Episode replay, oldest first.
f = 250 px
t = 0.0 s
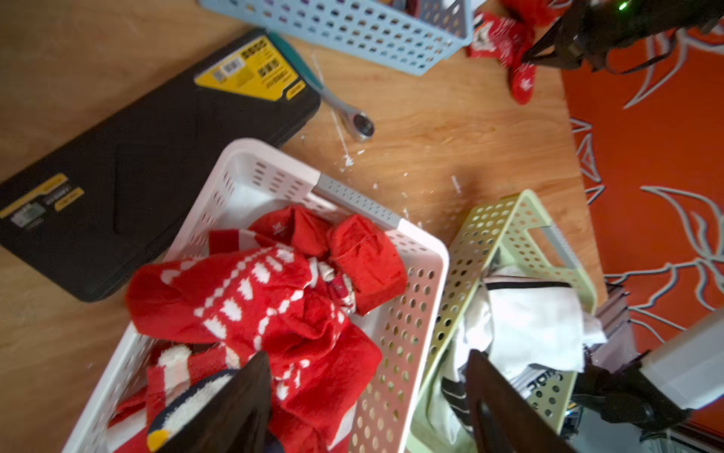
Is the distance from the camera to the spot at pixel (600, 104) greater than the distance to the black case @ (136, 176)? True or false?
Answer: true
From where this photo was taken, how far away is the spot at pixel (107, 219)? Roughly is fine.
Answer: About 18 cm.
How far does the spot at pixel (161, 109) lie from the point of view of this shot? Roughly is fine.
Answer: I'd estimate 20 cm.
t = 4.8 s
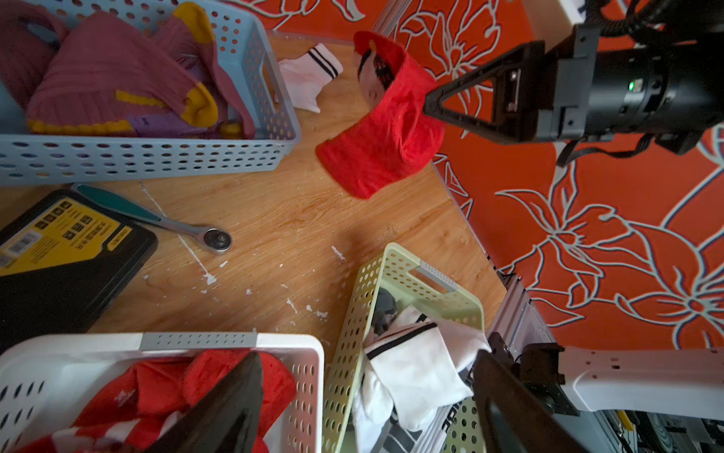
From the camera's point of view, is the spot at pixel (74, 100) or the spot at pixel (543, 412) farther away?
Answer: The spot at pixel (74, 100) is further.
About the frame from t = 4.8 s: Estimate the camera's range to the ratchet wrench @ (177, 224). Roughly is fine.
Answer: Close to 29 cm.
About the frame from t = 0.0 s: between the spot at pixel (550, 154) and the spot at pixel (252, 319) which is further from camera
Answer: The spot at pixel (550, 154) is deeper.
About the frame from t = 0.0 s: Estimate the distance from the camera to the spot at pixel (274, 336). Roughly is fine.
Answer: Its depth is about 17 cm.
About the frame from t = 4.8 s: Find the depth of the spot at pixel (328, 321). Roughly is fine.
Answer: The depth is 35 cm.
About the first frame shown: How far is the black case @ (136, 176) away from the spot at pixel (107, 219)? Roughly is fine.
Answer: About 3 cm, straight-line.
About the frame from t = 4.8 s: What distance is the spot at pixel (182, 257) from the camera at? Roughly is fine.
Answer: The camera is 28 cm from the spot at pixel (182, 257).
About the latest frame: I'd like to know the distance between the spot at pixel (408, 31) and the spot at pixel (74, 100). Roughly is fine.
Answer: Estimated: 69 cm.
